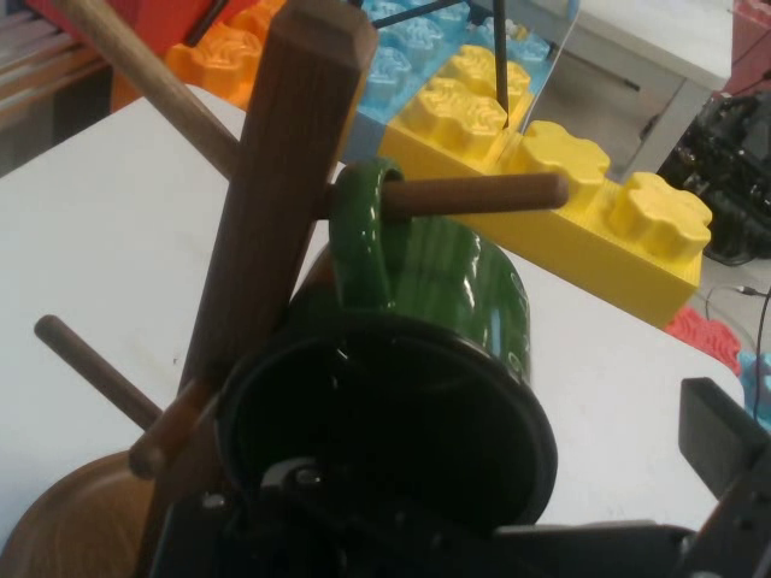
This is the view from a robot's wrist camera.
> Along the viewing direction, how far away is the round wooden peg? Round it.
16 centimetres
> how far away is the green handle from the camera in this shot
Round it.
16 centimetres
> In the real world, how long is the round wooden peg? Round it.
4 centimetres
